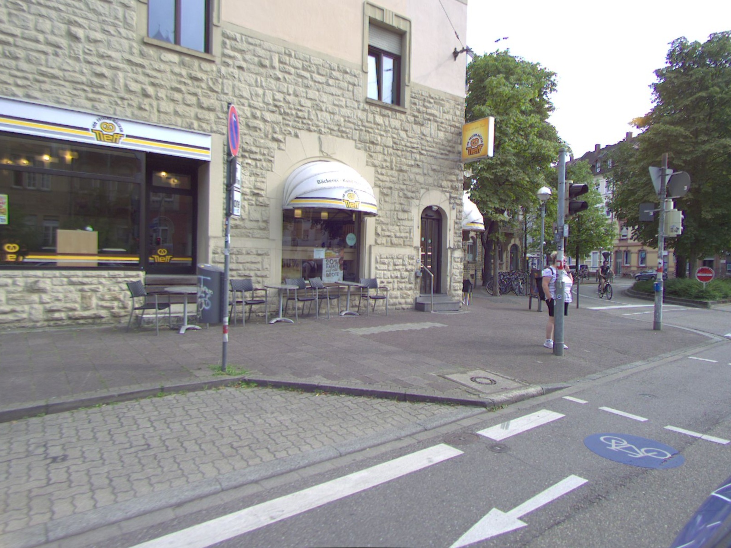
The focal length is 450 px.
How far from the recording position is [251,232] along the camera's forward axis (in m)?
9.56

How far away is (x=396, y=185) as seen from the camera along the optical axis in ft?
38.5

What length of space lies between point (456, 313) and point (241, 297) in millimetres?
5459

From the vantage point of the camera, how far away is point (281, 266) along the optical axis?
11015 millimetres

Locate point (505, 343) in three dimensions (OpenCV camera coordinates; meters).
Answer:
(2.44, 1.17, 7.99)

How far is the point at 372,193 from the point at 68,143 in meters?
5.78

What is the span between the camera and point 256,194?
961 centimetres

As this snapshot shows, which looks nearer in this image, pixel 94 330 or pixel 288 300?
pixel 94 330

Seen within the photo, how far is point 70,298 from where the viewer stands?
25.3 ft

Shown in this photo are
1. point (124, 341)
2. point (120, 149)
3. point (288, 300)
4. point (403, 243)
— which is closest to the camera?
point (124, 341)

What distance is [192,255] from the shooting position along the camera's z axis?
31.7ft

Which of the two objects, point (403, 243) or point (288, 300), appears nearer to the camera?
point (288, 300)

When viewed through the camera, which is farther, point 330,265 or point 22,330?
point 330,265

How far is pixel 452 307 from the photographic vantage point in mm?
12395

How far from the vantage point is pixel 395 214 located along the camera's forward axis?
38.5 ft

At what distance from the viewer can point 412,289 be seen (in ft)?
39.8

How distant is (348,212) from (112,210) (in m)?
6.83

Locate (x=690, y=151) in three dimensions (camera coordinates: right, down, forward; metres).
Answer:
(15.84, -5.75, 22.18)

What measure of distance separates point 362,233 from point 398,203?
1.30 metres

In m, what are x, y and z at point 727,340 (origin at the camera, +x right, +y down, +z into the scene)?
(7.52, 1.33, 9.51)

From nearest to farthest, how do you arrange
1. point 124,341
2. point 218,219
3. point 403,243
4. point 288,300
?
point 124,341 < point 218,219 < point 288,300 < point 403,243

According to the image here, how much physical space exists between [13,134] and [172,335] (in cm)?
399

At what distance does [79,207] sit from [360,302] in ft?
26.8
